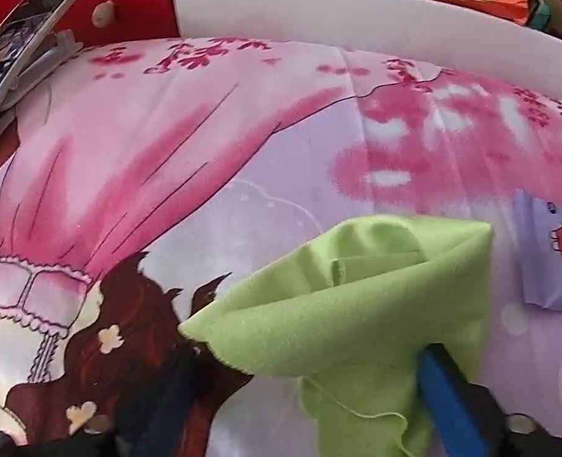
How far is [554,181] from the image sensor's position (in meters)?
0.167

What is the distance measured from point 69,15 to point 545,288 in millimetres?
413

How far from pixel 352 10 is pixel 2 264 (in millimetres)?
272

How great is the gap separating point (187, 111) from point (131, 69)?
3.03 inches

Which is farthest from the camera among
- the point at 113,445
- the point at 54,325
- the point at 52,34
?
the point at 52,34

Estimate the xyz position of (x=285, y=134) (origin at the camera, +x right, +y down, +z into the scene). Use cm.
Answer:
(0.2, -4.6, 18.1)

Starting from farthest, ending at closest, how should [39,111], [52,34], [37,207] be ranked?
[52,34] → [39,111] → [37,207]

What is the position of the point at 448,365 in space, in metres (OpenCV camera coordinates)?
(0.046, 0.037, 0.092)

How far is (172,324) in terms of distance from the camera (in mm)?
125

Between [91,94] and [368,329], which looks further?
[91,94]

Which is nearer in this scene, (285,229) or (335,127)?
(285,229)

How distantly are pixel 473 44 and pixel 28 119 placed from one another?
1.057ft

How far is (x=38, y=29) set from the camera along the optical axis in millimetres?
210

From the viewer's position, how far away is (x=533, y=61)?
0.755ft

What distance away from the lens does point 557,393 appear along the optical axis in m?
0.104

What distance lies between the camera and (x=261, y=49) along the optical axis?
9.39 inches

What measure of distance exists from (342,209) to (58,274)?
121 millimetres

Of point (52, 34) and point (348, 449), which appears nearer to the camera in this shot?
point (348, 449)

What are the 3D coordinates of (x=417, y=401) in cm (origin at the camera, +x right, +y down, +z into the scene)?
(4.1, 5.2, 10.0)

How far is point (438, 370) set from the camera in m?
0.091

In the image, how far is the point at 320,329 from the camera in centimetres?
8.7

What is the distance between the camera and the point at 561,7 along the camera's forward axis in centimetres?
32.5

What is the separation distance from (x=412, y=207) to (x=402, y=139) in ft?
0.145
